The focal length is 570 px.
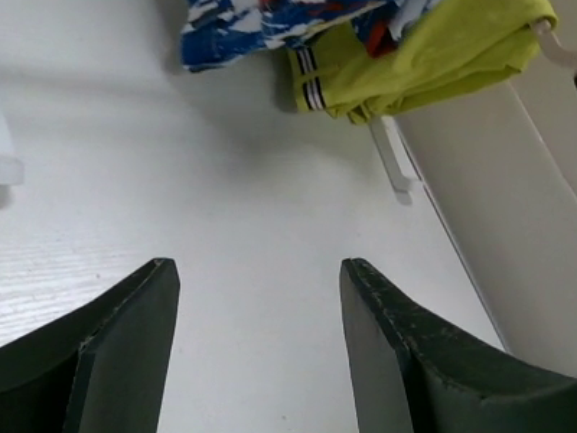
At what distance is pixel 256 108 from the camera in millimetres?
624

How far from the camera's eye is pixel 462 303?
70.1cm

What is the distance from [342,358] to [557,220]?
36.1 centimetres

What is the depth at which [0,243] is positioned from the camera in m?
0.377

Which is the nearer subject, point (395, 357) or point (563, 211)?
point (395, 357)

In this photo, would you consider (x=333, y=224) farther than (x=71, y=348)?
Yes

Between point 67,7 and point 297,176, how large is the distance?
28.1 centimetres

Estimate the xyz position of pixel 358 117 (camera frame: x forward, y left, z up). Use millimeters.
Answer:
(734, -91, 129)

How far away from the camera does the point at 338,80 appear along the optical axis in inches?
24.39

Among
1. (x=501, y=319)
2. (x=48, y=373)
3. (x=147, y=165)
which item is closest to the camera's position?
(x=48, y=373)

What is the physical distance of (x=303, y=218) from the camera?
0.587m

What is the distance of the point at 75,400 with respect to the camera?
0.253 feet

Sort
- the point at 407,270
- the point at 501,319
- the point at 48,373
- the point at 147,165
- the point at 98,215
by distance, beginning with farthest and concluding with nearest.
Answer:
1. the point at 501,319
2. the point at 407,270
3. the point at 147,165
4. the point at 98,215
5. the point at 48,373

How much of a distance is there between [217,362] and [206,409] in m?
0.037

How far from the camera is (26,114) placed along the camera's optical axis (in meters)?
0.436

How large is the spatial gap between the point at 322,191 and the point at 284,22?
0.680ft

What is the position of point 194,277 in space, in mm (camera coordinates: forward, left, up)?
(465, 78, -50)

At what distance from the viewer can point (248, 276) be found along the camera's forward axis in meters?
0.502

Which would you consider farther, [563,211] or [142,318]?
[563,211]

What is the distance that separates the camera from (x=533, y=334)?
73.6 centimetres

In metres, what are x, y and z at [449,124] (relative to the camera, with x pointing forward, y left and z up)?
(0.793, -0.225, 0.129)

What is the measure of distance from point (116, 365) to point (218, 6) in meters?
0.475

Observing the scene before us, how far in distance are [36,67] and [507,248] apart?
60.1cm
